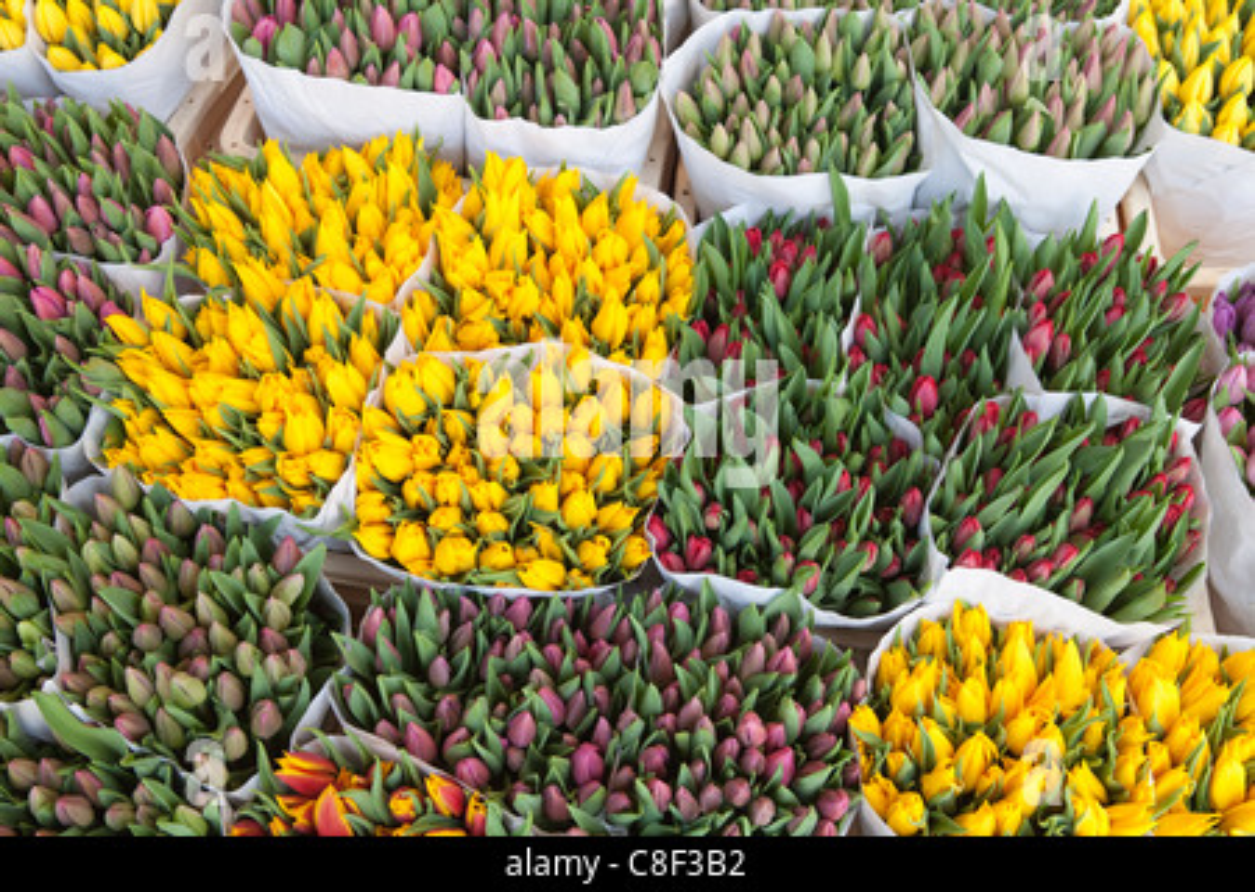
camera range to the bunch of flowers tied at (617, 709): 930mm
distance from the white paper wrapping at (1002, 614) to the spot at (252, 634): 510mm
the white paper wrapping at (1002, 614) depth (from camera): 972mm
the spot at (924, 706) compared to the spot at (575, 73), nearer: The spot at (924, 706)
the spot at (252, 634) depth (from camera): 944mm
